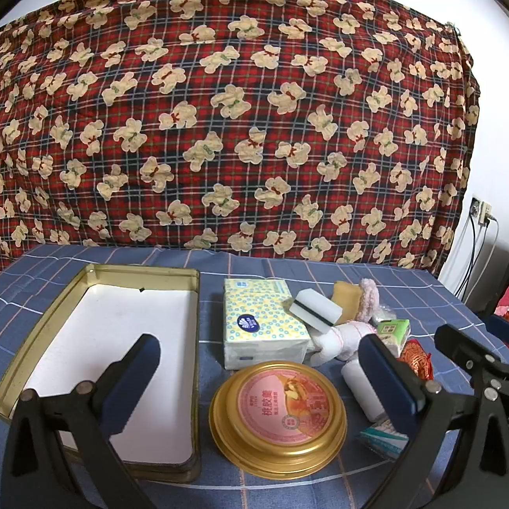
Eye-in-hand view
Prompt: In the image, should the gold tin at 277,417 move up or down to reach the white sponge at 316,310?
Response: up

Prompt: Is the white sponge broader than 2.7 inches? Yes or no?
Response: no

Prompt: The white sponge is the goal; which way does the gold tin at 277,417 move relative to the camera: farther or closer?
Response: farther

